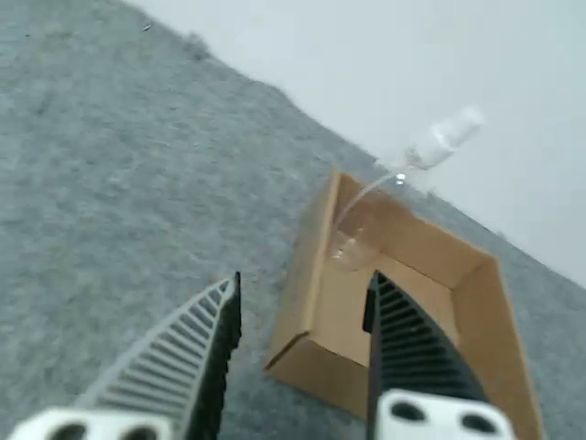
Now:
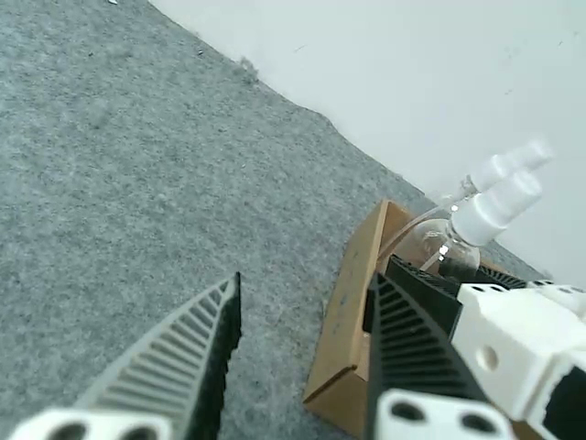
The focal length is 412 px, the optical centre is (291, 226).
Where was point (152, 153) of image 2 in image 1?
[100, 135]
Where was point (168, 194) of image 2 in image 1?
[120, 177]
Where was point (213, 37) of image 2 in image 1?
[160, 11]
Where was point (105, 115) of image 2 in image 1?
[48, 99]
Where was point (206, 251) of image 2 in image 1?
[163, 231]
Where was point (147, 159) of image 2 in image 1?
[96, 142]
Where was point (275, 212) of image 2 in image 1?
[231, 188]
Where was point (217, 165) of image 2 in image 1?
[170, 144]
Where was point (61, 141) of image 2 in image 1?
[3, 128]
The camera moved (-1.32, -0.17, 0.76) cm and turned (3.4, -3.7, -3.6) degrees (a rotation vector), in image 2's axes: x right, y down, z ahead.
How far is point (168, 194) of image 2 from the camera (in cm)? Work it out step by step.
Same point in image 1: (120, 177)
Lens distortion: small
Corrected for the turn = (120, 177) rotated by (-3.4, 3.7, 3.6) degrees = (154, 193)
Shift in x = 154 - 168 = -14 px
Pixels from centre = 154 - 291 = -137 px
Depth = (focal length × move right - pixels from centre × move ahead) / shift = (412 × (-1.32) - (-137) × 0.76) / (-14) = (-543.84 - (-104.12)) / (-14) = -439.72 / (-14) = 31.4 cm
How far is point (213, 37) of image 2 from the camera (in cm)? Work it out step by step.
Same point in image 1: (160, 11)
Lens distortion: small
Corrected for the turn = (160, 11) rotated by (-3.4, 3.7, 3.6) degrees = (204, 38)
Shift in x = 204 - 213 = -9 px, too small to triangulate
Estimated depth ≈ 52.2 cm
